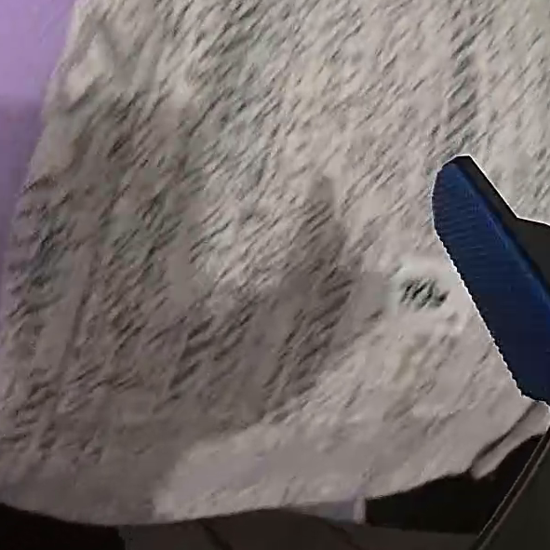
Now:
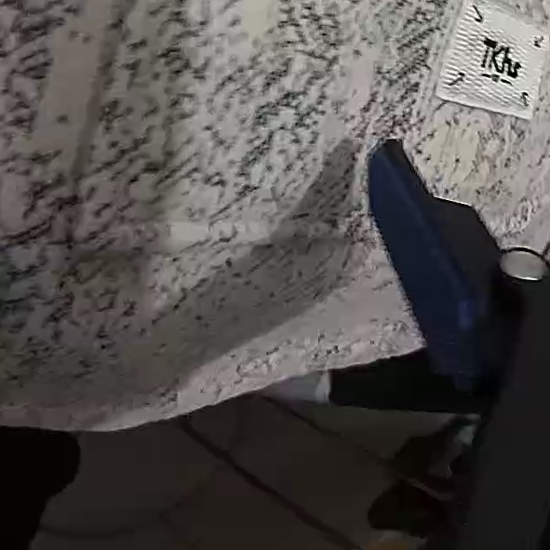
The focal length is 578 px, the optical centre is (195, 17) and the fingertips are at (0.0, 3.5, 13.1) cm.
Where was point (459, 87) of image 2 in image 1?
[379, 320]
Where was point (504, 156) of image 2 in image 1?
[434, 362]
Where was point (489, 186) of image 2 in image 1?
[418, 385]
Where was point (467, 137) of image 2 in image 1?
[391, 351]
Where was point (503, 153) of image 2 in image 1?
[432, 359]
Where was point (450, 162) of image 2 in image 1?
[374, 370]
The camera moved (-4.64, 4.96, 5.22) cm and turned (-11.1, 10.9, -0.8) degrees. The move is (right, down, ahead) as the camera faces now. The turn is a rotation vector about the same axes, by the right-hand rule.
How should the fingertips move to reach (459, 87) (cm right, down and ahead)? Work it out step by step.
Match in image 1: (379, 320)
Lens distortion: large, but it mostly cancels out here
Corrected for the turn = (379, 320) rotated by (11.1, -10.9, 0.8) degrees = (251, 182)
Parallax in x = 251 − 459 = -208 px
Pixels from centre = 251 − 195 = 56 px
Depth = (focal length × move right − pixels from centre × move ahead) / parallax = (578 × (-4.64) − 56 × 5.22) / (-208) = (-2681.92 − 292.32) / (-208) = -2974.24 / (-208) = 14.3 cm
Right of the camera ≈ 7.1 cm
Down from the camera ≈ 1.9 cm
Offset = (right, down, depth) − fingertips = (7.1, 1.9, 14.3) − (0.0, 3.5, 13.1) = (7.1, -1.6, 1.2) cm
Between the fingers? no
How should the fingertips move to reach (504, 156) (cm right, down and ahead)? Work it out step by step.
Match in image 1: (434, 362)
Lens distortion: large, but it mostly cancels out here
Corrected for the turn = (434, 362) rotated by (11.1, -10.9, 0.8) degrees = (295, 213)
Parallax in x = 295 − 504 = -209 px
Pixels from centre = 295 − 195 = 100 px
Depth = (focal length × move right − pixels from centre × move ahead) / parallax = (578 × (-4.64) − 100 × 5.22) / (-209) = (-2681.92 − 522) / (-209) = -3203.92 / (-209) = 15.3 cm
Right of the camera ≈ 9.4 cm
Down from the camera ≈ 4.2 cm
Offset = (right, down, depth) − fingertips = (9.4, 4.2, 15.3) − (0.0, 3.5, 13.1) = (9.4, 0.7, 2.2) cm
Between the fingers? no
